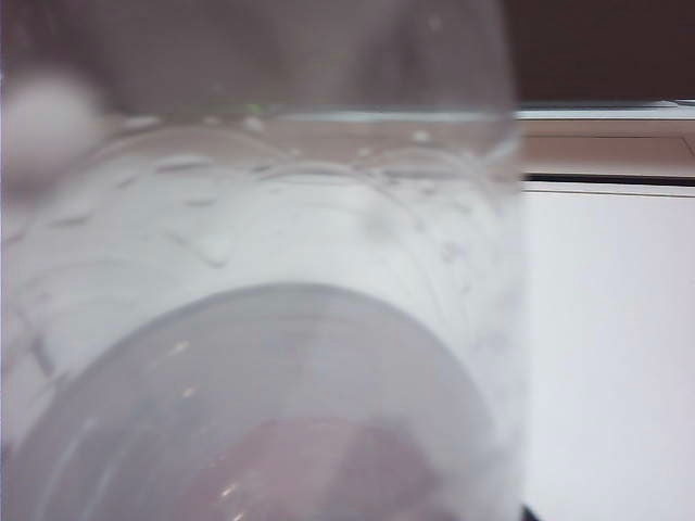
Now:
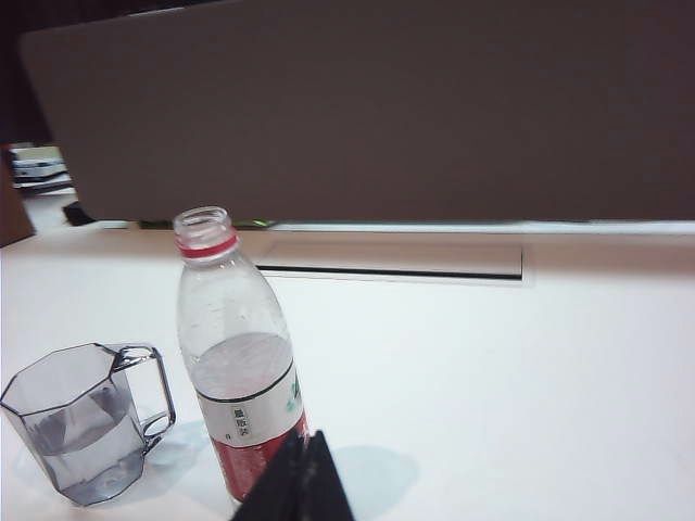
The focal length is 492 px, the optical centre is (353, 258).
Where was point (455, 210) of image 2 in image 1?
[564, 88]
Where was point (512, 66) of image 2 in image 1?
out of view
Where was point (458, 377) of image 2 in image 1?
[680, 371]
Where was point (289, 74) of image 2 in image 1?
out of view
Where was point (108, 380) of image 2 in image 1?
out of view
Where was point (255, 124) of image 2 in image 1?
out of view
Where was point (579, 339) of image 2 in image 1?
out of view
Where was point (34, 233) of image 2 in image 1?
out of view
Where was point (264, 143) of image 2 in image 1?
out of view
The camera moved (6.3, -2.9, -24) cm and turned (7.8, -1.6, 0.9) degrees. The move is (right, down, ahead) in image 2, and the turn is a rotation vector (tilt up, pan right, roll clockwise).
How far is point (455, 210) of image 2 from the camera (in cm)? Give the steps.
In image 1: (564, 88)
Lens distortion: small
Without the rotation = (564, 88) rotated by (-7.8, 1.6, -0.9) degrees = (570, 155)
Parallax in x = 570 - 455 = 115 px
Pixels from centre = 570 - 353 = 217 px
Depth = (focal length · move right - pixels from centre · move ahead) / parallax = (492 · 6.3 - 217 · (-24)) / 115 = (3099.6 - (-5208)) / 115 = 8307.6 / 115 = 72.2 cm
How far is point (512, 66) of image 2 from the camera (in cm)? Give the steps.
In image 1: out of view, so can't triangulate
Depth by eye ≈ 60.2 cm
